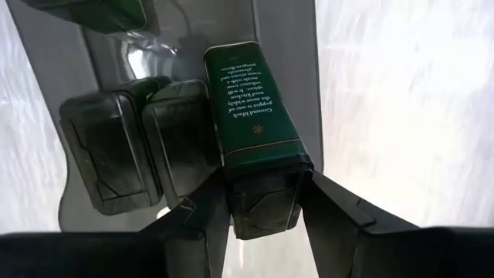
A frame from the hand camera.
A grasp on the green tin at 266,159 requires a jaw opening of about 1.1 inches.
